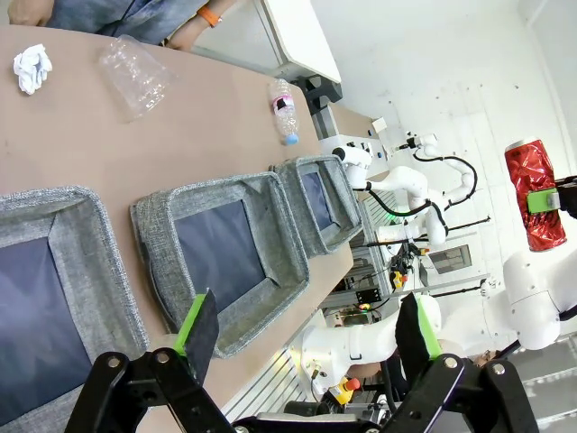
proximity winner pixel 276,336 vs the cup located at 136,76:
cup located at 136,76
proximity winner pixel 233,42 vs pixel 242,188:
pixel 242,188
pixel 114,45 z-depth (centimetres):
39.8
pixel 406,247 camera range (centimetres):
219.7
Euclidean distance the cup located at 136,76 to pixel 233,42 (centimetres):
95.5
